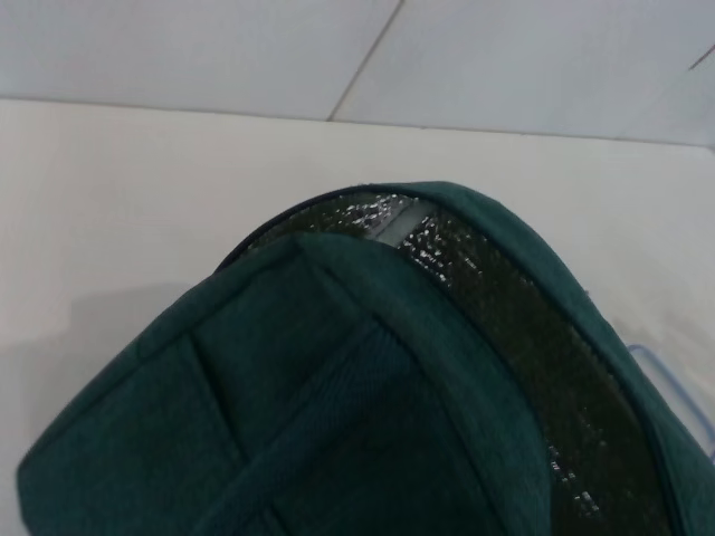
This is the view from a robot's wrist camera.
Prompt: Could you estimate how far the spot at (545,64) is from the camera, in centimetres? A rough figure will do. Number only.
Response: 59

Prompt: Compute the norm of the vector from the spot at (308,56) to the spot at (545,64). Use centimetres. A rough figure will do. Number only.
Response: 23

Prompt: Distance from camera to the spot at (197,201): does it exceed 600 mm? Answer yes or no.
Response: no

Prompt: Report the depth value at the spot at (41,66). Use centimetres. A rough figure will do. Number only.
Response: 40

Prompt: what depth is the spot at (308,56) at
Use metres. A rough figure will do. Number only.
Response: 0.47

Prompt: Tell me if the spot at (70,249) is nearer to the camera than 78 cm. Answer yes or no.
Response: yes

